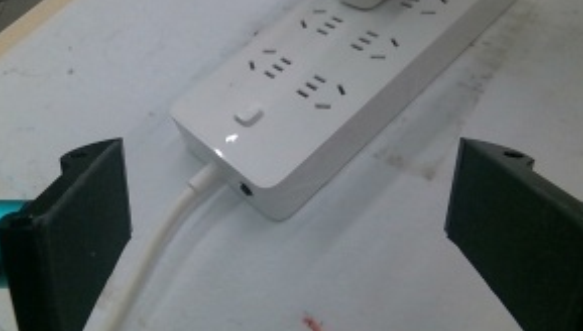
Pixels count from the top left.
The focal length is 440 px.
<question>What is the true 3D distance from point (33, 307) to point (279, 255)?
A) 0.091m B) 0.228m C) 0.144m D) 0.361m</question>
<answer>C</answer>
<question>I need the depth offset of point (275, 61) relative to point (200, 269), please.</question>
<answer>0.035m.</answer>
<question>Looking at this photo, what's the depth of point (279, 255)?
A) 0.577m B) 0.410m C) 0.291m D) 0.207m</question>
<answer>D</answer>
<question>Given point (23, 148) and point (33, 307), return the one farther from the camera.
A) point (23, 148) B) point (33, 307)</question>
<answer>A</answer>
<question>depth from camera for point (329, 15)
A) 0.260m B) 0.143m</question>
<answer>A</answer>
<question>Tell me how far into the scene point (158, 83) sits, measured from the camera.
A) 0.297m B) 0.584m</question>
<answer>A</answer>
